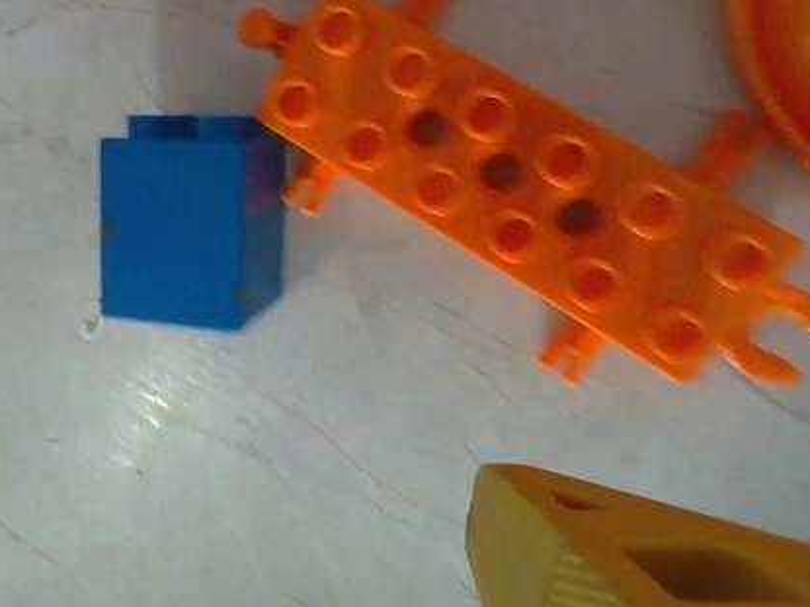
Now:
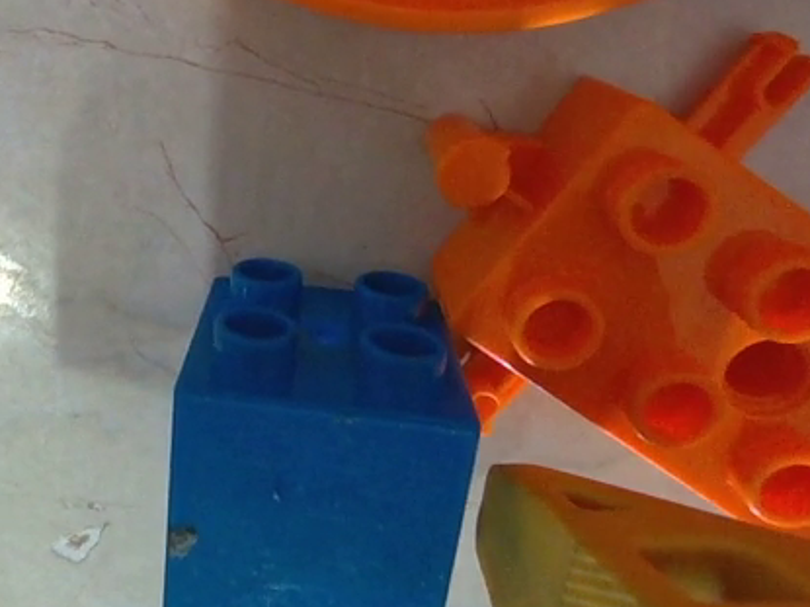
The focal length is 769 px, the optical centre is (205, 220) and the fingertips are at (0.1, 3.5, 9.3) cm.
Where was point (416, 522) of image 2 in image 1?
[219, 205]
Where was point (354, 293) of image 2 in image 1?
[218, 119]
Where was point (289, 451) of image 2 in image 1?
[155, 169]
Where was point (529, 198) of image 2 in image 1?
[287, 41]
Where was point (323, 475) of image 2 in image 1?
[172, 182]
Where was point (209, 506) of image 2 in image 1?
[120, 208]
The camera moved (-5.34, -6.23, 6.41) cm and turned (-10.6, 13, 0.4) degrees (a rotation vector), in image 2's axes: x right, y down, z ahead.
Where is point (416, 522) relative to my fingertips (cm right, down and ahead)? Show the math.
Match in image 1: (219, 205)
Lens distortion: small
Without the rotation = (219, 205) rotated by (10.6, -13, -0.4) degrees = (39, 58)
Shift in y = 58 − 522 = -464 px
Pixels from centre = 58 − 220 = -162 px
Depth = (focal length × move down − pixels from centre × move ahead) ÷ shift = (769 × (-6.23) − (-162) × 6.41) ÷ (-464) = (-4790.87 − (-1038.42)) ÷ (-464) = -3752.45 ÷ (-464) = 8.1 cm
Right of the camera = (x − centre x) × depth ÷ focal length = (416 − 205) × 8.1 ÷ 769 = 2.2 cm
Down from the camera = (y − centre y) × depth ÷ focal length = (522 − 220) × 8.1 ÷ 769 = 3.2 cm
Offset = (right, down, depth) − fingertips = (2.2, 3.2, 8.1) − (0.1, 3.5, 9.3) = (2.1, -0.3, -1.2) cm
Between the fingers? maybe
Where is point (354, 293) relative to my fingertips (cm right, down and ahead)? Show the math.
Match in image 1: (218, 119)
Lens distortion: small
Without the rotation = (218, 119) rotated by (10.6, -13, -0.4) degrees = (36, -35)
Shift in y = -35 − 293 = -328 px
Pixels from centre = -35 − 220 = -255 px
Depth = (focal length × move down − pixels from centre × move ahead) ÷ shift = (769 × (-6.23) − (-255) × 6.41) ÷ (-328) = (-4790.87 − (-1634.55)) ÷ (-328) = -3156.32 ÷ (-328) = 9.6 cm
Right of the camera = (x − centre x) × depth ÷ focal length = (354 − 205) × 9.6 ÷ 769 = 1.9 cm
Down from the camera = (y − centre y) × depth ÷ focal length = (293 − 220) × 9.6 ÷ 769 = 0.9 cm
Offset = (right, down, depth) − fingertips = (1.9, 0.9, 9.6) − (0.1, 3.5, 9.3) = (1.8, -2.6, 0.3) cm
Between the fingers? no
